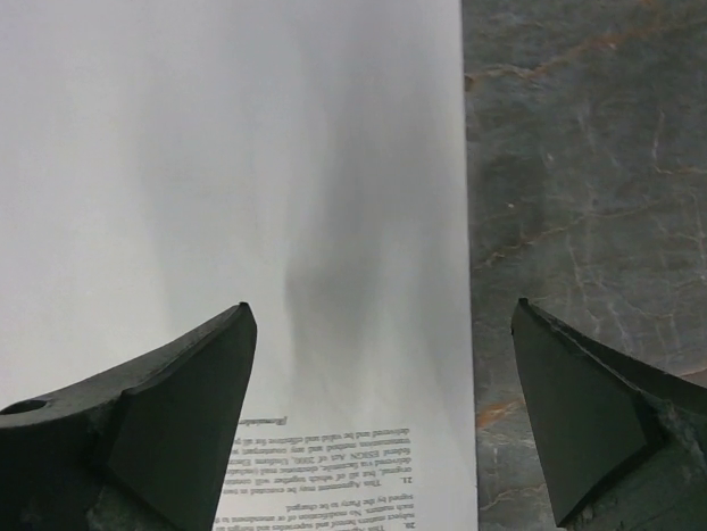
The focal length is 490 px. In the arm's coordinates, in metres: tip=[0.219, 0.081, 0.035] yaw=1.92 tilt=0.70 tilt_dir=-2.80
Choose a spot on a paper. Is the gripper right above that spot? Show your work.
Paper: pixel (188, 143)
Where the gripper would land: (384, 291)
Offset right in the image: about -0.066 m
Offset up in the image: about 0.052 m
Image right, in the arm's axes = (cos(yaw), sin(yaw)) = (cos(1.92), sin(1.92)) = (-0.342, 0.940)
Image up, in the arm's axes = (-sin(yaw), cos(yaw)) = (-0.940, -0.342)
Move = offset right * image right + offset up * image up = -0.066 * (-0.342, 0.940) + 0.052 * (-0.940, -0.342) = (-0.026, -0.080) m
Goal = tip + move = (0.219, 0.081) + (-0.026, -0.080) = (0.193, 0.001) m
Distance to move = sqrt((-0.026)^2 + (-0.080)^2) = 0.084 m
Lined up (within 0.02 m)? 0.084 >= 0.02, so no
